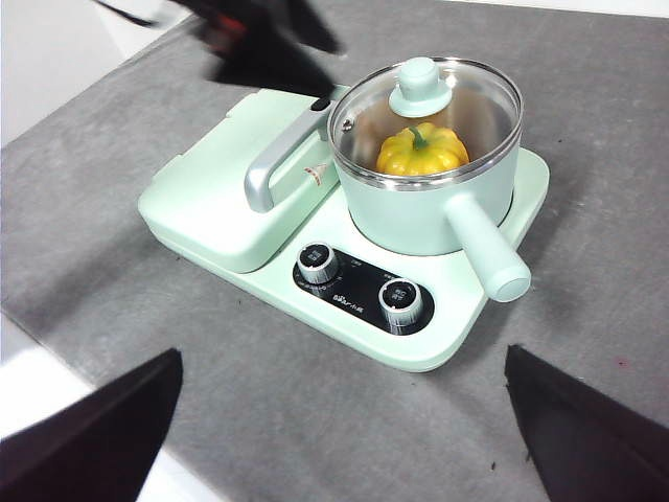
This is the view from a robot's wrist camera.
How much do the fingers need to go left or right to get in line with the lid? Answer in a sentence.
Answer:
Centering the tool tip on the lid calls for a sideways translation of 5.9cm to the right.
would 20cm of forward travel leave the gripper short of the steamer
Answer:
yes
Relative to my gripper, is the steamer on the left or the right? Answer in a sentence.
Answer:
To line up with the steamer, the gripper must shift right.
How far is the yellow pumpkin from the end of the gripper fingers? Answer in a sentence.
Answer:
From the fingertips, the distance to the yellow pumpkin comes to 32.0cm.
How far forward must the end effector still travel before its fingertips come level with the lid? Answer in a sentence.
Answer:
Moving straight along its axis, the tool tip reaches the level of the lid after 26.4cm.
